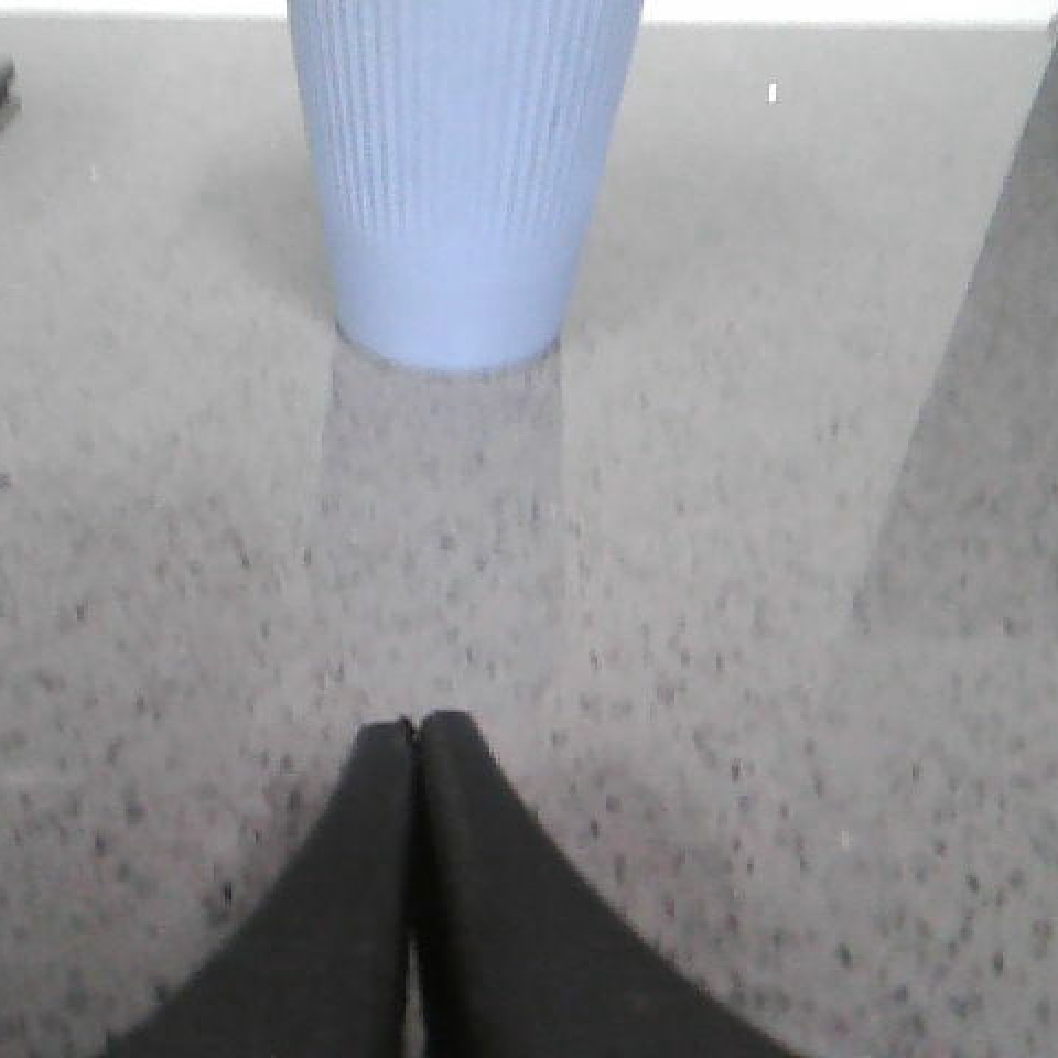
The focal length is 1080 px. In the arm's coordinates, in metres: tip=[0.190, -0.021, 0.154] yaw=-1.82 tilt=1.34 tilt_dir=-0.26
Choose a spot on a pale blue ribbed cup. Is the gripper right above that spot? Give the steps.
Pale blue ribbed cup: pixel (461, 179)
Where the gripper would land: (426, 974)
Error right in the image ≈ 0.011 m
Error up in the image ≈ 0.138 m
Image right, in the arm's axes = (cos(yaw), sin(yaw)) = (cos(-1.82), sin(-1.82)) = (-0.247, -0.969)
Image up, in the arm's axes = (-sin(yaw), cos(yaw)) = (0.969, -0.247)
Move = error right × image right + error up × image up = 0.011 × (-0.247, -0.969) + 0.138 × (0.969, -0.247) = (0.131, -0.045) m
New position = tip + move = (0.190, -0.021) + (0.131, -0.045) = (0.321, -0.066) m
Length of the move = √(0.131² + (-0.045)²) = 0.139 m
Lined up (within 0.02 m)? 0.139 ≥ 0.02, so no
